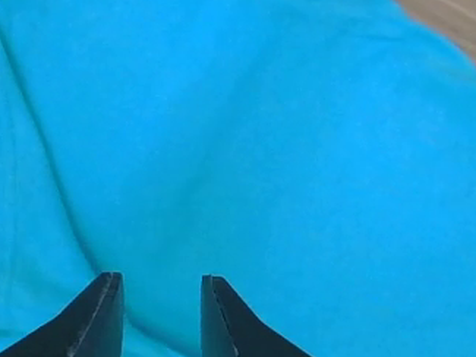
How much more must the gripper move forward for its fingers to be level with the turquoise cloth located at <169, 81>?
17.6cm
